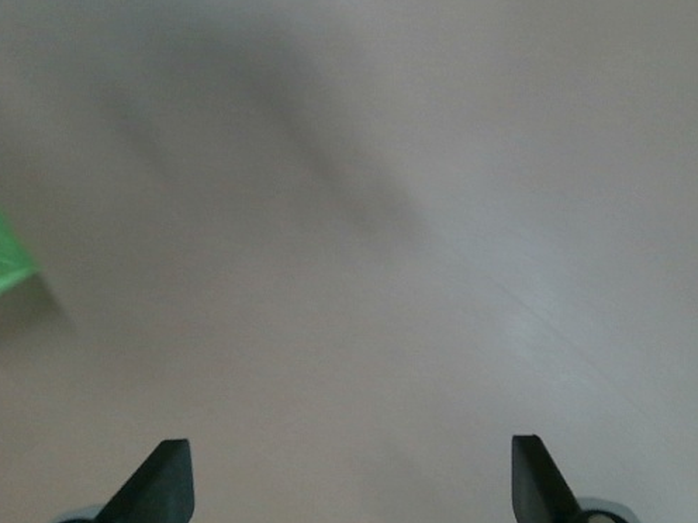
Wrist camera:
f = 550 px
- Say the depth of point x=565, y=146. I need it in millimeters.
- 341 millimeters
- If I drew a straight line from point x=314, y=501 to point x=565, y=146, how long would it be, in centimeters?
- 30.3 centimeters
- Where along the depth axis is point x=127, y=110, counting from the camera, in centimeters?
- 35.6 centimeters
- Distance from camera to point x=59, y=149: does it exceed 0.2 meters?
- Yes
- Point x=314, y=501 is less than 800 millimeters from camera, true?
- Yes
